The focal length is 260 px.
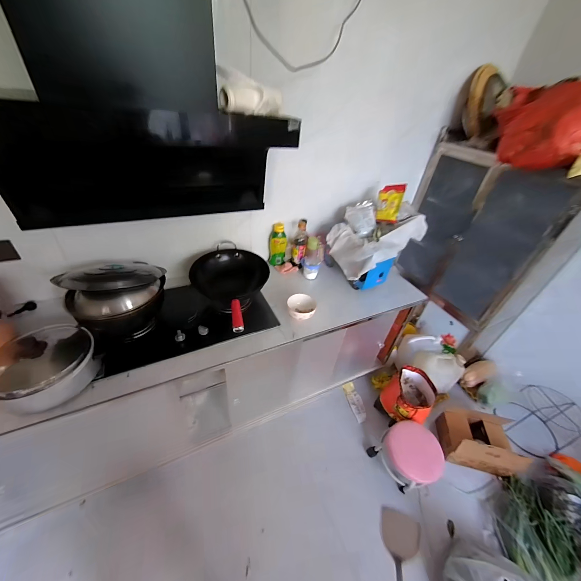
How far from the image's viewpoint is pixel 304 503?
1438 millimetres

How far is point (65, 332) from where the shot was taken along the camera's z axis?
102.8cm

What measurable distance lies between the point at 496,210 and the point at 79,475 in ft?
7.341

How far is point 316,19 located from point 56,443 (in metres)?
1.847

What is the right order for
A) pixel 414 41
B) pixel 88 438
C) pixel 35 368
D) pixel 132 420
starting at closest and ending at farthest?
pixel 35 368, pixel 88 438, pixel 132 420, pixel 414 41

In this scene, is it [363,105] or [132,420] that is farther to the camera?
[363,105]

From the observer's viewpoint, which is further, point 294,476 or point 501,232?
point 294,476

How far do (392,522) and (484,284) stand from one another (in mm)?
1266

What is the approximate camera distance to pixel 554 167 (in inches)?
42.02

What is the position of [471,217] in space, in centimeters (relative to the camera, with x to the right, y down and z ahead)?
(100.8, -40.5, 142.3)

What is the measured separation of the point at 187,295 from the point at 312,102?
1.422 m

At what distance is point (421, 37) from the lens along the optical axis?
129.3cm

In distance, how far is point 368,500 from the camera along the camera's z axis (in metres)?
1.364

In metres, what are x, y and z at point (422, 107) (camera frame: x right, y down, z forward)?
(0.746, -1.033, 1.446)

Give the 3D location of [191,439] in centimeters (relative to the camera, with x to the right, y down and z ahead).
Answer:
(-52.1, 78.3, 134.9)

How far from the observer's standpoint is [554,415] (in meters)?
1.427

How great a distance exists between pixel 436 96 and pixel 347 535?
2362 millimetres

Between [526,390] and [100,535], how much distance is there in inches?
87.86

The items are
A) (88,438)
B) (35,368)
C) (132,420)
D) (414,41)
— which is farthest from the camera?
(414,41)

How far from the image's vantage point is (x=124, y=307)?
890 millimetres

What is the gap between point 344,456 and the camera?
150.7 centimetres

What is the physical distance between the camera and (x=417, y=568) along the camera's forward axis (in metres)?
1.074

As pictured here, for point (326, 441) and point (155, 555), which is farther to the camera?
point (326, 441)
